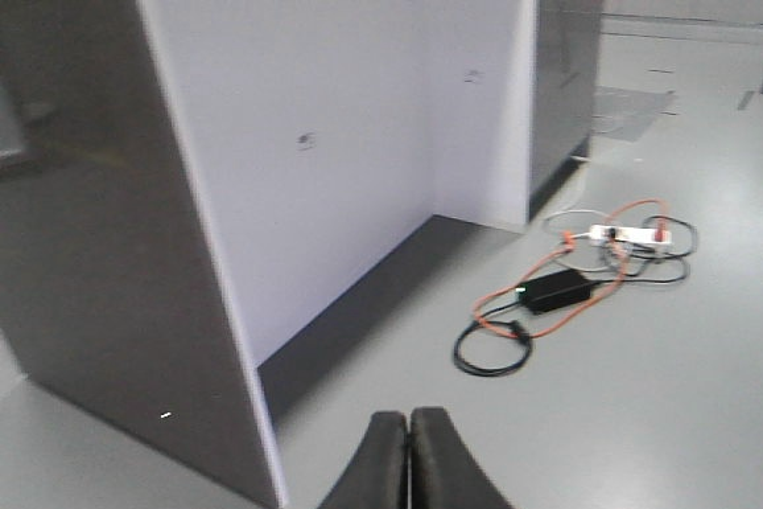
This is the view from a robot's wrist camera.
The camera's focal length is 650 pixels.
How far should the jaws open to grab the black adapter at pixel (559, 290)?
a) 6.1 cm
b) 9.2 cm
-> b)
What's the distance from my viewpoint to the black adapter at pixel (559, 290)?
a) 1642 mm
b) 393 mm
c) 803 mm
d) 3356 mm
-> a)
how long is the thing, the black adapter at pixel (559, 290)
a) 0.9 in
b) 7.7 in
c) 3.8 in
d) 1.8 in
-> b)
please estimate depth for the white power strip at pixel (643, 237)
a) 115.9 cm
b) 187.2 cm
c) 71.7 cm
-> b)
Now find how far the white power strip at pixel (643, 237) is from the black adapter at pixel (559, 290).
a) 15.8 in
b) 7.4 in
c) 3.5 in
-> a)
